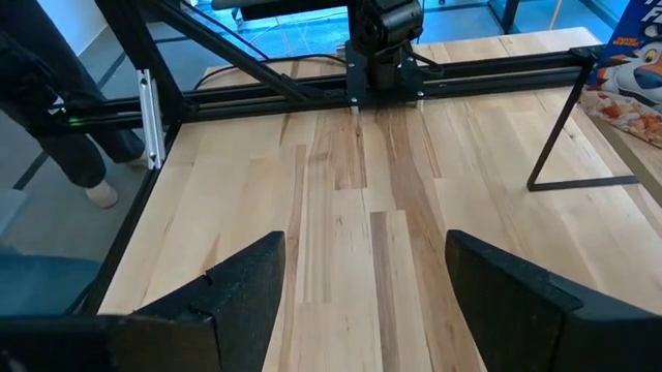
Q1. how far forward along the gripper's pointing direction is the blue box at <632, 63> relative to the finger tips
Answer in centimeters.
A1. 18.8

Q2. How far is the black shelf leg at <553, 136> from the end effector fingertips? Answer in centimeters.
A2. 33.9

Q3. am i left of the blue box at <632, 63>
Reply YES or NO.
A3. YES

